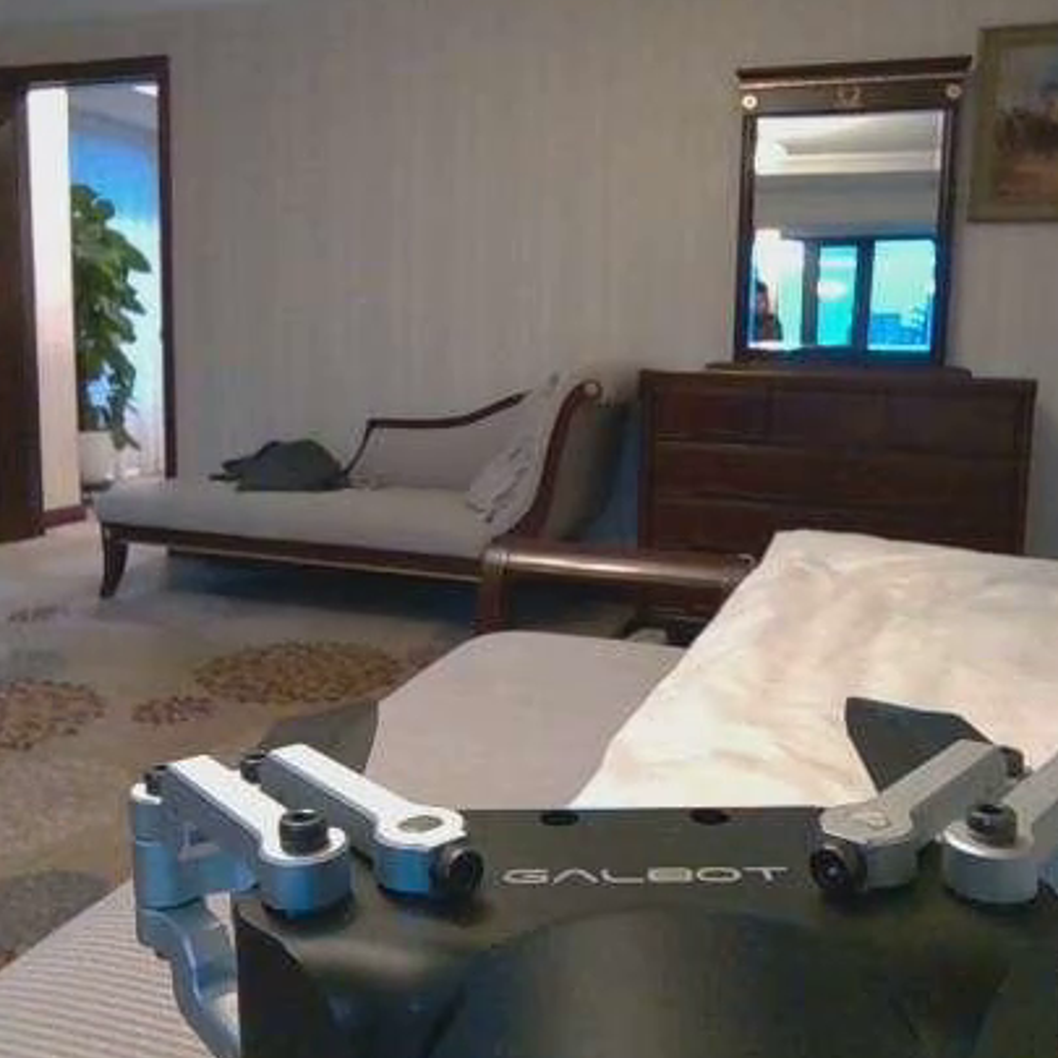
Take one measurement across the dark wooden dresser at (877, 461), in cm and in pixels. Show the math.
Physical span ~ 111.0 cm
Endpoints: (641, 461), (1027, 461)
Apparent span = 1027 - 641 = 386 px
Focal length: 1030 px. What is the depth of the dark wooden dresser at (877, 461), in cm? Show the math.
Distance = focal length * physical span / apparent span = 1030 * 111.0 / 386 = 296.2 cm
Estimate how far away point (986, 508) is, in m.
2.93
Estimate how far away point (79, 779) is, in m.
2.12
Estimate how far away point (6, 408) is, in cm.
437.5
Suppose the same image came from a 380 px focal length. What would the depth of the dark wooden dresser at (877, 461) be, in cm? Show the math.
Distance = focal length * physical span / apparent span = 380 * 111.0 / 386 = 109.3 cm
